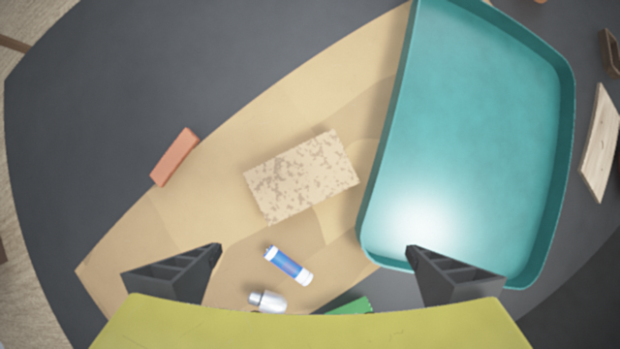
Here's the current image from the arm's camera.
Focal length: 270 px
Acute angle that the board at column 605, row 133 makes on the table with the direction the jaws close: 56°
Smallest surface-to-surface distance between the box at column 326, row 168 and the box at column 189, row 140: 58 mm
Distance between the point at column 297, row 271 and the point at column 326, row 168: 100 mm
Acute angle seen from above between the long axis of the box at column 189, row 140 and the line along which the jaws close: 47°
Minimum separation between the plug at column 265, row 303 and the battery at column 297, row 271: 22 mm
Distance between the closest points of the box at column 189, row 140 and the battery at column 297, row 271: 119 mm
